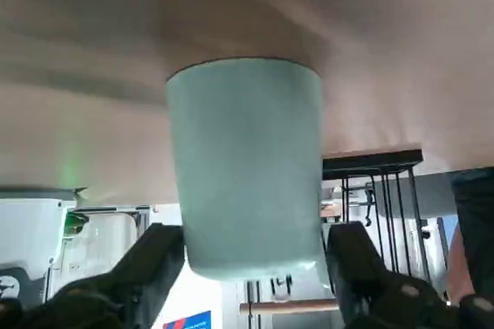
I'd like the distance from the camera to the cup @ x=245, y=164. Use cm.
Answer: 12.6 centimetres
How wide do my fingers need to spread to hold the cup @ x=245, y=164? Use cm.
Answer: 6.1 centimetres
